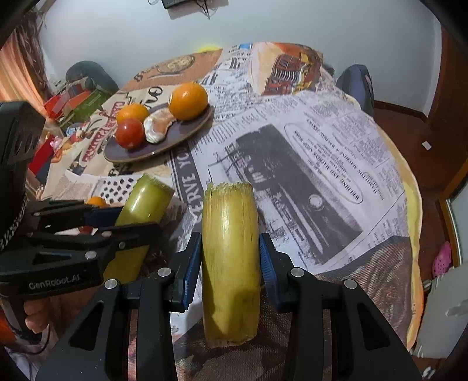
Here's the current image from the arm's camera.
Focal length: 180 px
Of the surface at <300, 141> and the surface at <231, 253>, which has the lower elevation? the surface at <300, 141>
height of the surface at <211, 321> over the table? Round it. 3cm
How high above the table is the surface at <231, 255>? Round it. 4cm
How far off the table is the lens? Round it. 14cm
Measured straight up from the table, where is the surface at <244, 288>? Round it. 4cm
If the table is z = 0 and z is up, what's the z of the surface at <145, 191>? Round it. 4cm
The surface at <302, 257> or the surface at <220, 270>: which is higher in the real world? the surface at <220, 270>
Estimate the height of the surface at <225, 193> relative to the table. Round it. 5cm
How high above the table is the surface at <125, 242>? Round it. 5cm
